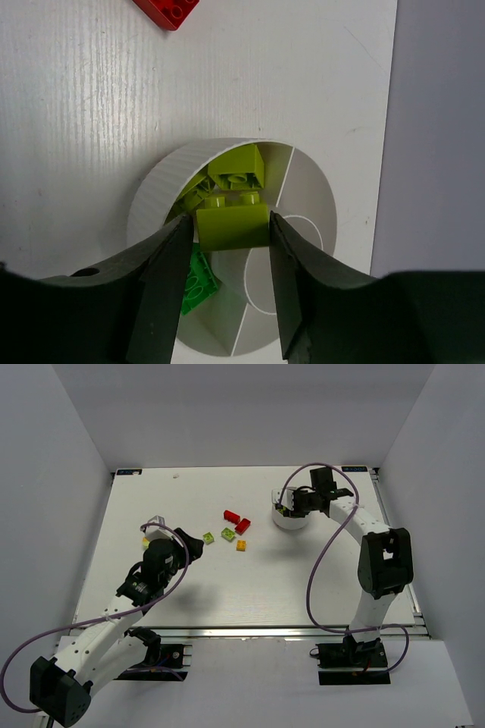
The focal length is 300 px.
Sideways adjustment for the round white dish at x=152, y=198?
left by 2.0 inches
How far does the yellow-green lego at x=233, y=226 sit from the gripper fingertips?
0.8 inches
fingertips to the round white dish at x=152, y=198, forward component along the approach axis only?
1.1 inches
